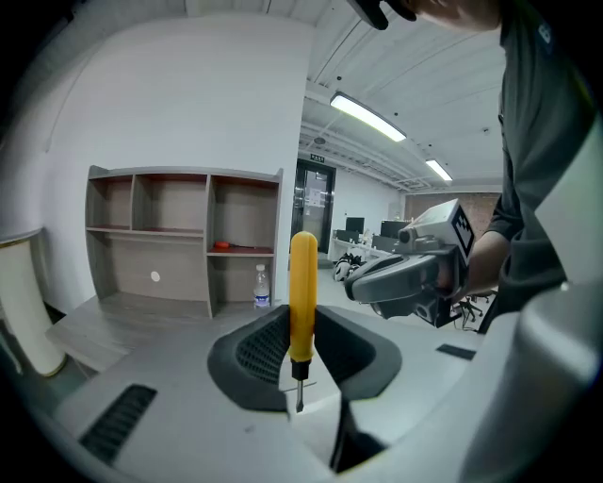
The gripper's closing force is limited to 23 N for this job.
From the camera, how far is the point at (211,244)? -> Depth: 0.47 m.
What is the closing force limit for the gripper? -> 23 N
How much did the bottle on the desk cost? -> I can't tell its price from the photo.
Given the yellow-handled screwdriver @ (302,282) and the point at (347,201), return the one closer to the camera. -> Closer: the yellow-handled screwdriver @ (302,282)
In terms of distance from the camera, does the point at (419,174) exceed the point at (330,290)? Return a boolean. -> True
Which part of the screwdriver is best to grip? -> Its handle
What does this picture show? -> A wide-angle view of an office-like room with a screwdriver upright near a gripper, a desk with shelves behind it, and a person on the right.
